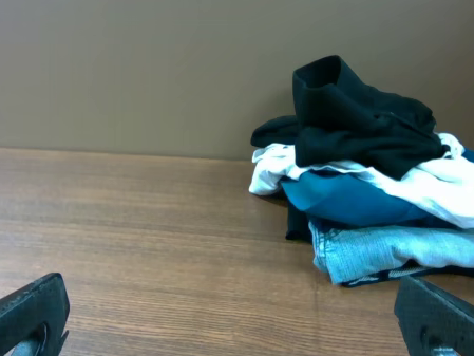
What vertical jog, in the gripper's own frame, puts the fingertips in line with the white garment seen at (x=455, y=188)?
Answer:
Down by 90 mm
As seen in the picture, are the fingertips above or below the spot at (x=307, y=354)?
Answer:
Above
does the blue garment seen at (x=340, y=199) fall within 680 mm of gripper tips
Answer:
Yes
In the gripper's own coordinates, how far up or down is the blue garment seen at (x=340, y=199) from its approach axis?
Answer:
Down by 103 mm
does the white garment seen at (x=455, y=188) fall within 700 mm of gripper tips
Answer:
Yes
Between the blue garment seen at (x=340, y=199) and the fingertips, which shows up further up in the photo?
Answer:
The blue garment seen at (x=340, y=199)
